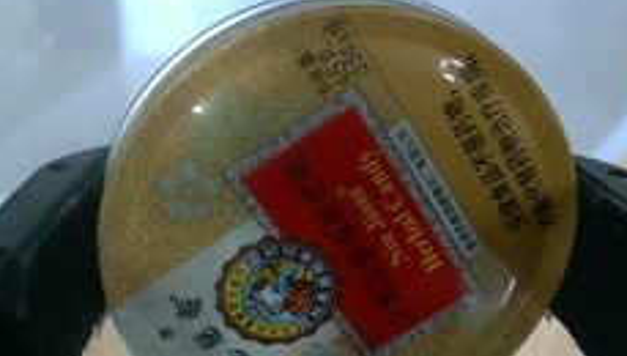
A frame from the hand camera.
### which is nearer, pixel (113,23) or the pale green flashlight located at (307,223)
pale green flashlight not found

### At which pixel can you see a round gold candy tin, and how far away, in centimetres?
(340,214), 8.1 cm

